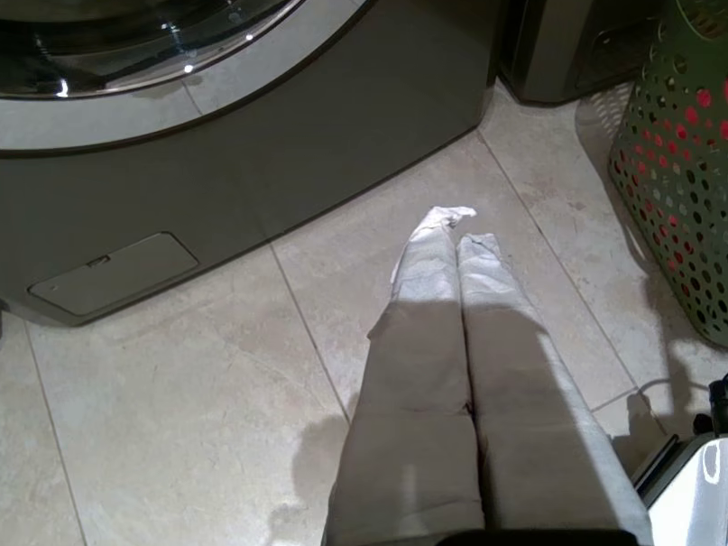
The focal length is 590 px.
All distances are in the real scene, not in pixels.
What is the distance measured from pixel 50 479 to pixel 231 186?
41.7cm

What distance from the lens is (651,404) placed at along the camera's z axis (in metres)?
0.683

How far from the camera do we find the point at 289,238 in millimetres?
796

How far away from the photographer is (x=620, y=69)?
785mm

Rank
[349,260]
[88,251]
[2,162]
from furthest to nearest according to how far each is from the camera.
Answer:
[349,260] → [88,251] → [2,162]

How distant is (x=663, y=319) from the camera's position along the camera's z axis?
716 mm

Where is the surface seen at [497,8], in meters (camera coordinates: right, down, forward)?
(0.141, -0.279, 0.610)

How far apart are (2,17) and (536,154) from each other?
62.6 cm

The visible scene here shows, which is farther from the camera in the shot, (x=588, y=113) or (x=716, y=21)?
(x=588, y=113)

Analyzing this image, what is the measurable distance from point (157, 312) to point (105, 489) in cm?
21.9

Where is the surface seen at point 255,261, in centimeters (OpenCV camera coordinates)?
(-14.3, -1.7, 78.9)

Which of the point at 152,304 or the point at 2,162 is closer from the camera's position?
the point at 2,162

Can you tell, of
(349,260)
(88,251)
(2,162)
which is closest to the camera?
(2,162)

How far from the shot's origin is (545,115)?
0.829 metres

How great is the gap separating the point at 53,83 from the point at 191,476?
464 mm

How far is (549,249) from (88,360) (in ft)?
1.995

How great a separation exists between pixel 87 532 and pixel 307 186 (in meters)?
0.475

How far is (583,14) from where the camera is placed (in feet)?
2.172

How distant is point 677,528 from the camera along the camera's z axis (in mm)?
425

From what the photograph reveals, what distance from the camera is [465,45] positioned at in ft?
2.083

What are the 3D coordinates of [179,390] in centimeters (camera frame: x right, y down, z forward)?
(-22.7, 14.4, 73.9)

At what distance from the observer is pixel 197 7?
0.479 meters

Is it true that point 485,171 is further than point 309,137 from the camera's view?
Yes
